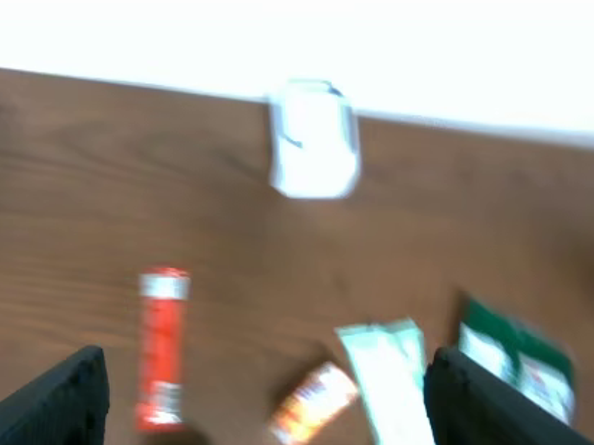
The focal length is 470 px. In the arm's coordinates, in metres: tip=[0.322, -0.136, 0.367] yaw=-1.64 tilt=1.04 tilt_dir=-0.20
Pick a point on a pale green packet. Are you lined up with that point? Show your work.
Pale green packet: pixel (382, 346)
Spot straight below the gripper: below the picture
Error right in the picture ≈ 0.203 m
Error up in the picture ≈ 0.113 m
Picture right, in the arm's axes = (cos(yaw), sin(yaw)) = (cos(-1.64), sin(-1.64)) = (-0.069, -0.998)
Picture up, in the arm's axes = (-sin(yaw), cos(yaw)) = (0.998, -0.069)
Move = error right × picture right + error up × picture up = 0.203 × (-0.069, -0.998) + 0.113 × (0.998, -0.069) = (0.099, -0.210) m
Target = tip + move = (0.322, -0.136) + (0.099, -0.210) = (0.421, -0.346) m
Length of the move = √(0.099² + (-0.210)²) = 0.232 m
Lined up (within 0.02 m)? 0.232 ≥ 0.02, so no
